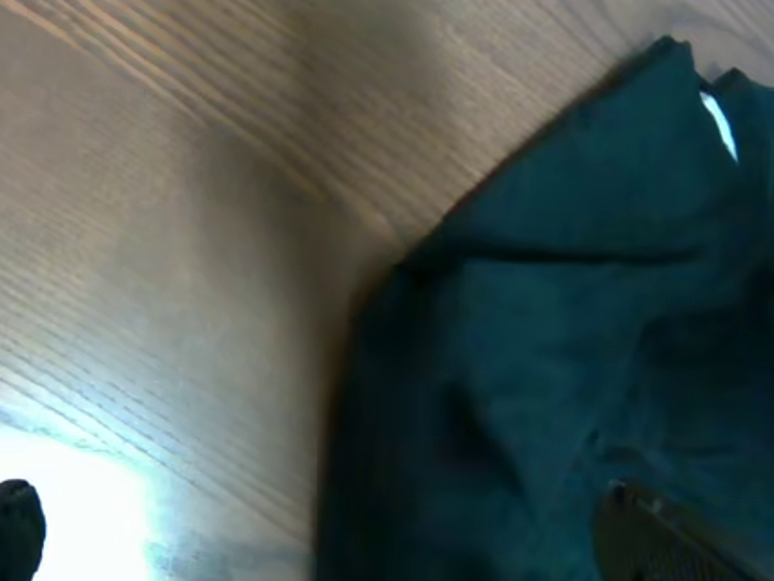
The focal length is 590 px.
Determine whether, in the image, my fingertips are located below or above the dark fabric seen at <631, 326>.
below
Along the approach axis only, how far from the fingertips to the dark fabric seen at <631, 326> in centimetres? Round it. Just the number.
29
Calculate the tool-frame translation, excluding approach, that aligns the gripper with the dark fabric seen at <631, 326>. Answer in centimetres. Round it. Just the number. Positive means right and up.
21, -12
